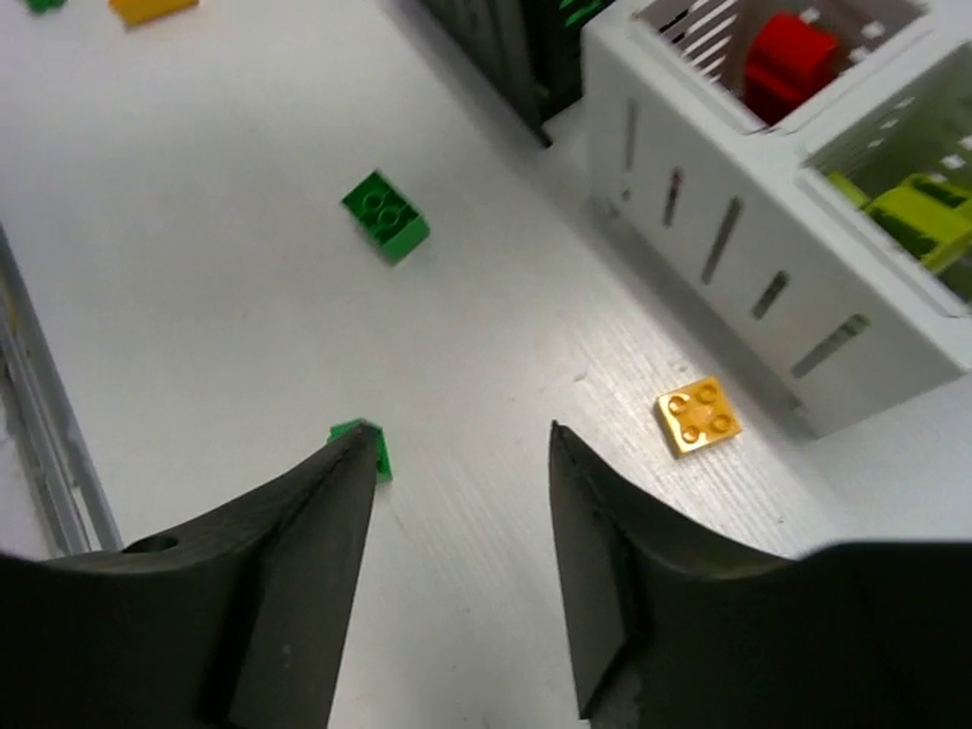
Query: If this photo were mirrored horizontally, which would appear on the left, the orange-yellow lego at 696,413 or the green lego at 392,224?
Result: the orange-yellow lego
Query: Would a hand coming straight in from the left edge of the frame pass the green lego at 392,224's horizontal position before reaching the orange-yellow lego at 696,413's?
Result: yes
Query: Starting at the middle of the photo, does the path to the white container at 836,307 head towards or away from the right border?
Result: towards
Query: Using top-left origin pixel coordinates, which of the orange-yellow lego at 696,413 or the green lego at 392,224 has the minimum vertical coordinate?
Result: the green lego
